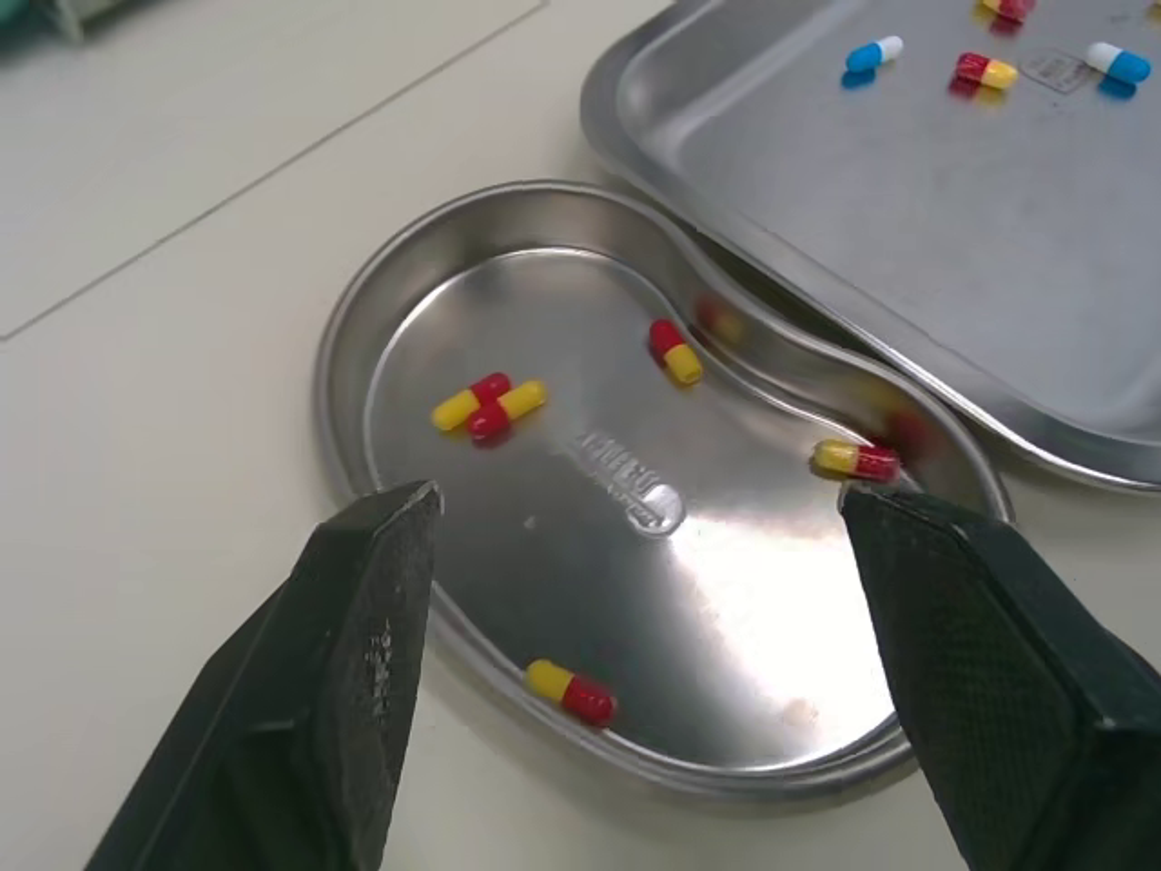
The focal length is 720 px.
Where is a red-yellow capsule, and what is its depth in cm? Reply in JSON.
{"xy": [857, 461], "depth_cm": 17.3}
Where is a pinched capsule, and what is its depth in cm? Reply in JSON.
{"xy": [586, 699], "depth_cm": 14.9}
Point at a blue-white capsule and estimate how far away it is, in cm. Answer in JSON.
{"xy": [873, 55], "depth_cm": 25.0}
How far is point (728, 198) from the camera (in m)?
0.225
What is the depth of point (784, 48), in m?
0.259
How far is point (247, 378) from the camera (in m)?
0.208
